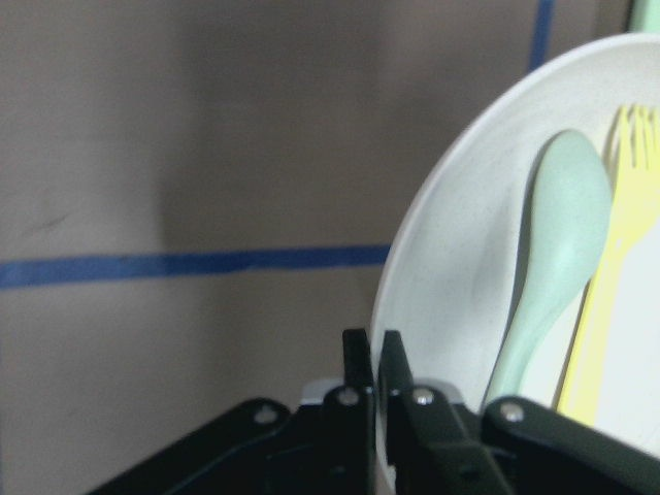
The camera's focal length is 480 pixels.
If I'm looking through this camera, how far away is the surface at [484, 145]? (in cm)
Roughly 16.4 cm.
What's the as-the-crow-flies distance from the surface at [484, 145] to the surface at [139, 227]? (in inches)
They're about 5.1 in apart.
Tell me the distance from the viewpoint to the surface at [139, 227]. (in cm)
18.2 cm, roughly.
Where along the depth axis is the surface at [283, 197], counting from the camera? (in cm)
It's 19.4 cm away.
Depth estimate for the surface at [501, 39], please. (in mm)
Looks like 201 mm.
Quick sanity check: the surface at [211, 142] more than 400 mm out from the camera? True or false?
False.
